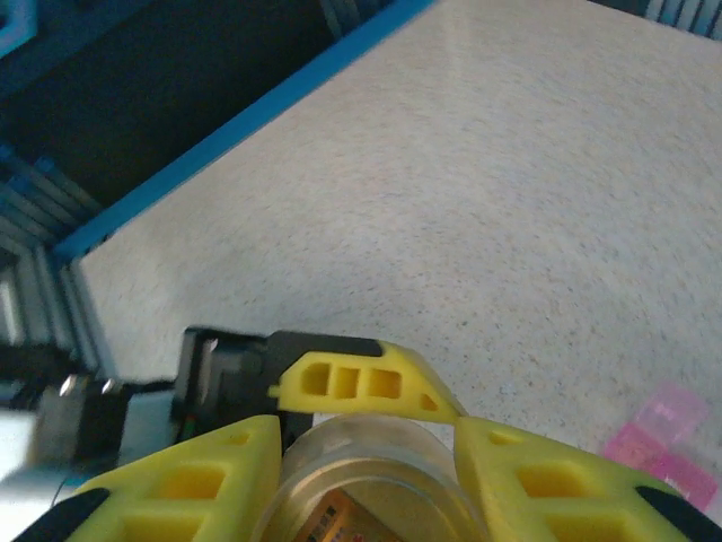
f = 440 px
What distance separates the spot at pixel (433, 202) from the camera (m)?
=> 0.454 metres
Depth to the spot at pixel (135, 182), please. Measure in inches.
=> 24.6 inches
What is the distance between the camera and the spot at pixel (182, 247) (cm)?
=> 52.4 centimetres
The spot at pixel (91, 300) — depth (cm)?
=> 52.2 centimetres
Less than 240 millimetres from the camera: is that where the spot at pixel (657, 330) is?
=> No
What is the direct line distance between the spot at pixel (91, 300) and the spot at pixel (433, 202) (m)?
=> 0.415 metres
